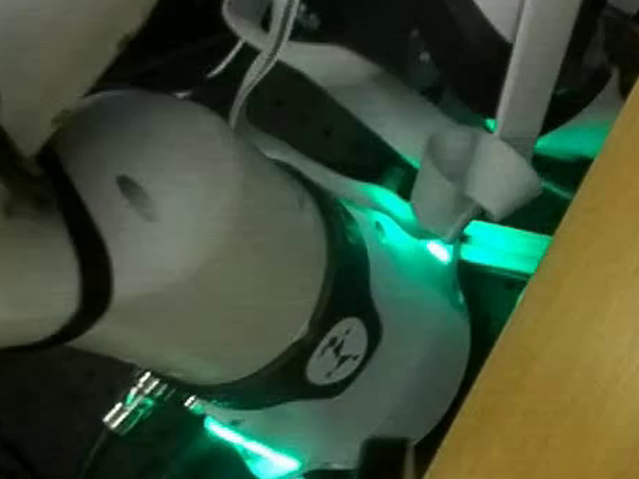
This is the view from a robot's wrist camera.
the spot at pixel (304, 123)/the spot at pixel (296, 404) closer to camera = spot at pixel (296, 404)
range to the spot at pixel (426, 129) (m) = 0.525
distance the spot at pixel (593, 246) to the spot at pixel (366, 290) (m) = 0.113
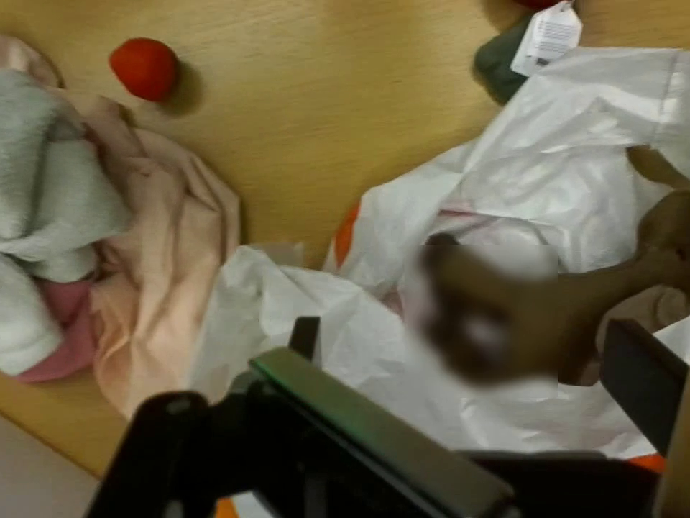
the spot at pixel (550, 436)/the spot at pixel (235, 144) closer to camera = spot at pixel (550, 436)
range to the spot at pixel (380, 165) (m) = 0.411
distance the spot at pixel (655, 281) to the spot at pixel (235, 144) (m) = 0.319
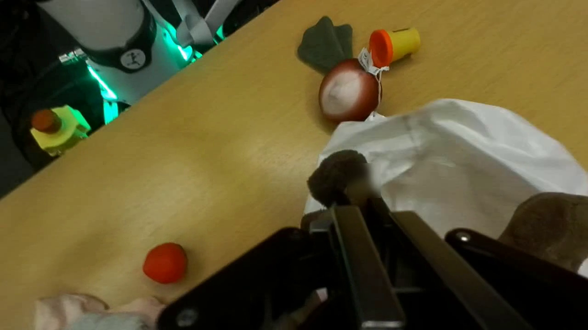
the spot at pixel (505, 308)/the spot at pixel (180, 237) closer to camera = spot at pixel (505, 308)
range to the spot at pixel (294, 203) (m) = 0.427
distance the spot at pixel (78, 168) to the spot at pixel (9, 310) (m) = 0.185
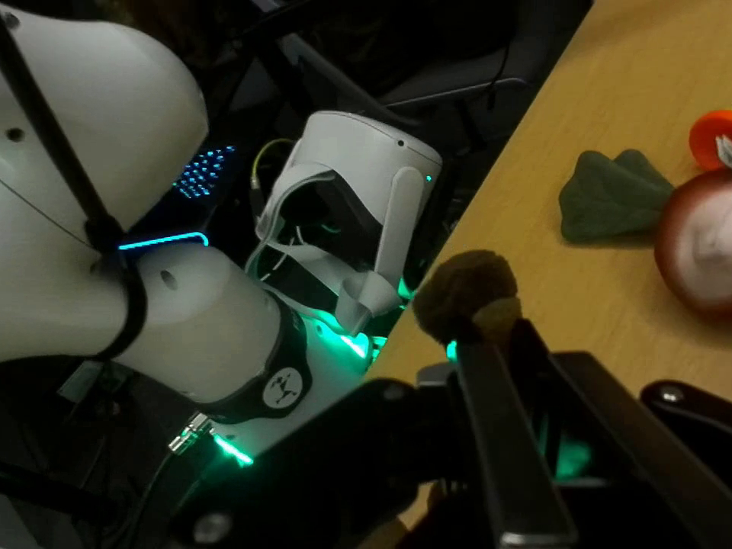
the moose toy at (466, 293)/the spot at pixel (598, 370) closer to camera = spot at pixel (598, 370)
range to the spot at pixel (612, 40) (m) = 0.516
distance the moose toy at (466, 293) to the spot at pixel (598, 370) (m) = 0.039
